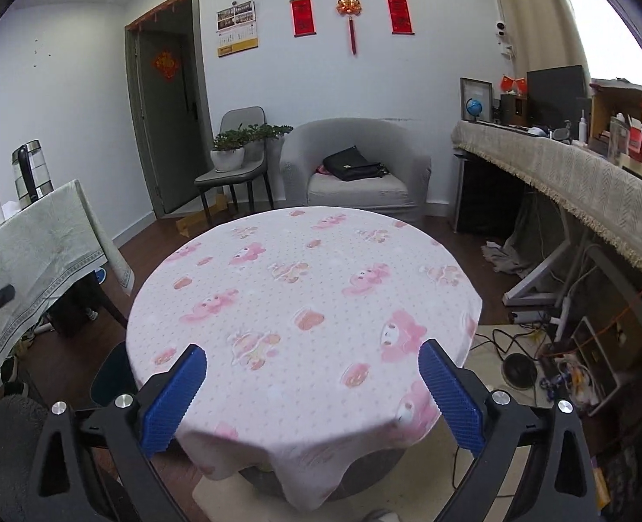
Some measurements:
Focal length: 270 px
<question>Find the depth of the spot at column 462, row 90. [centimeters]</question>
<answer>127.1 centimeters</answer>
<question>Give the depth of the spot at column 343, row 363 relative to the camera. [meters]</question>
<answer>0.234 meters</answer>
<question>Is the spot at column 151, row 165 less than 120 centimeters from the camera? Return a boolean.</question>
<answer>False</answer>
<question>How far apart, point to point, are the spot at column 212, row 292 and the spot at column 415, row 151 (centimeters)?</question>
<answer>110.5 centimeters</answer>
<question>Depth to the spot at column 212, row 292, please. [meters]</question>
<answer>0.342 meters</answer>
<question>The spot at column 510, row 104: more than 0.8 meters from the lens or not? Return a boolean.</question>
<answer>True</answer>
